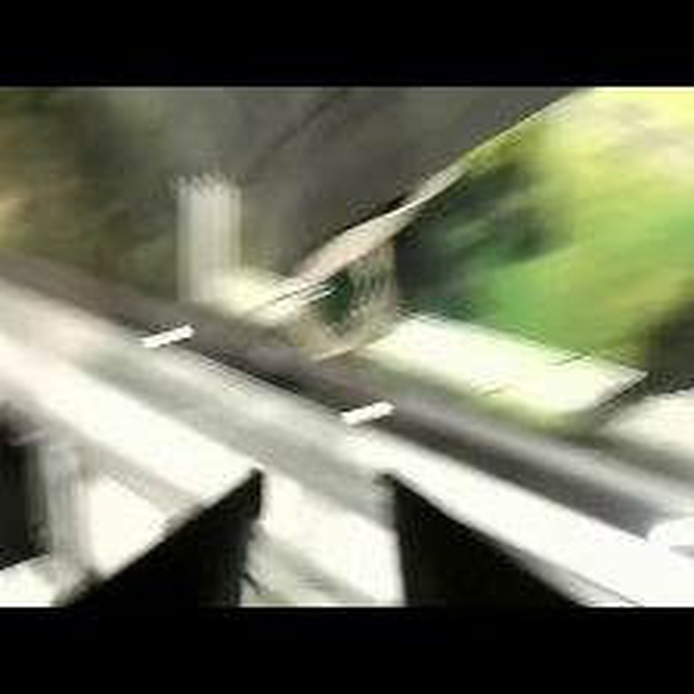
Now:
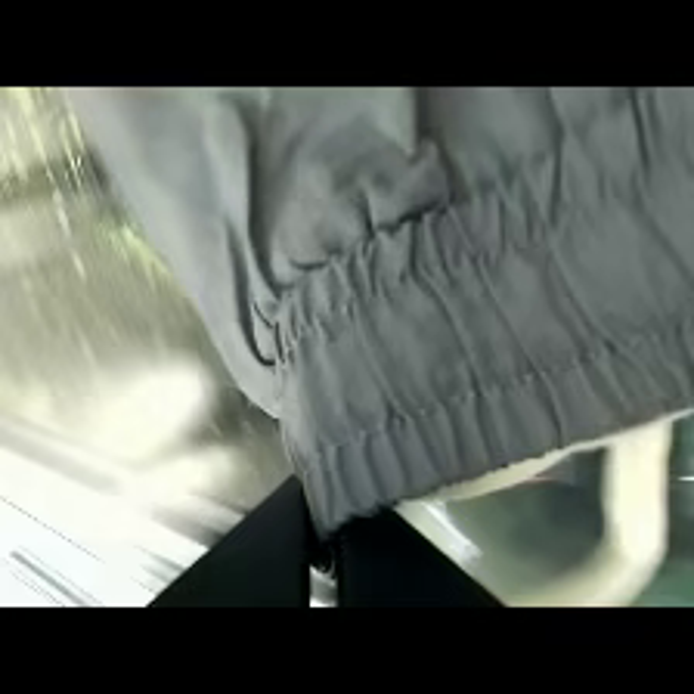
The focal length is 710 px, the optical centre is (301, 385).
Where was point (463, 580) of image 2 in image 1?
on the gripper
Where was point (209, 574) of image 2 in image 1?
on the gripper
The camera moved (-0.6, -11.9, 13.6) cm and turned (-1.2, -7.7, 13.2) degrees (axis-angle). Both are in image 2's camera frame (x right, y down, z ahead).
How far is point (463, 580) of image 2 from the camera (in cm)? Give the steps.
Match in image 1: it moves with the camera, so can't triangulate
Estimated depth ≈ 12.9 cm
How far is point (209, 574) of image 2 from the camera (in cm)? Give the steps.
Match in image 1: it moves with the camera, so can't triangulate
Estimated depth ≈ 13.9 cm
